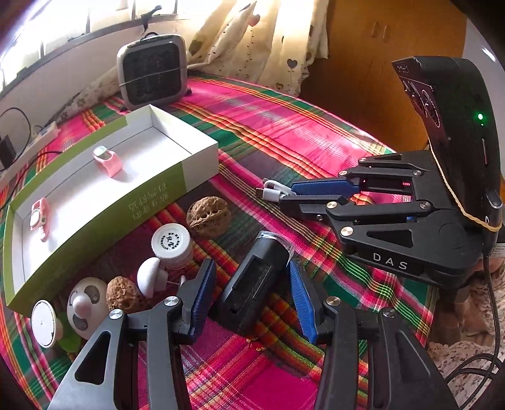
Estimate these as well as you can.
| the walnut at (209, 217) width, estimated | 2.9 cm |
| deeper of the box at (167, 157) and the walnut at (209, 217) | The box |
